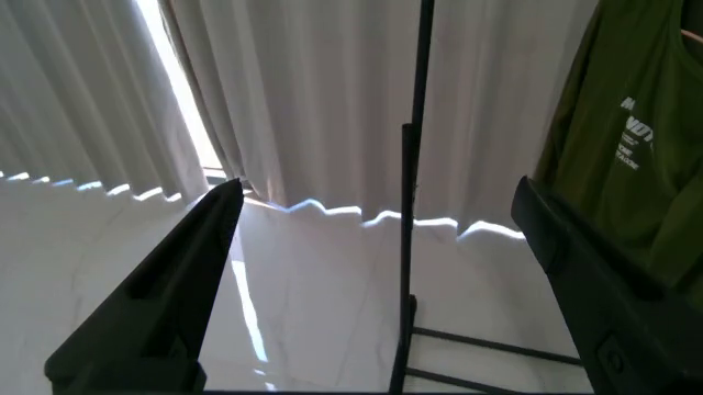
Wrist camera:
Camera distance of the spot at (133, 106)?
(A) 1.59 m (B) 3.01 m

A

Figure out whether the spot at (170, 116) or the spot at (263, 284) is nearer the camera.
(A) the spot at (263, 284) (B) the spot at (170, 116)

A

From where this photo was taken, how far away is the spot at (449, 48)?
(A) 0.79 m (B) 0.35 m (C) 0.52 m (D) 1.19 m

D

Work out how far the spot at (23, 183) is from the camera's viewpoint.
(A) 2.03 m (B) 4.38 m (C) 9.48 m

A

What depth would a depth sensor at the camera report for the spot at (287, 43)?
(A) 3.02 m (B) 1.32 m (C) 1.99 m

B

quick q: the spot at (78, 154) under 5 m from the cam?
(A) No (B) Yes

B

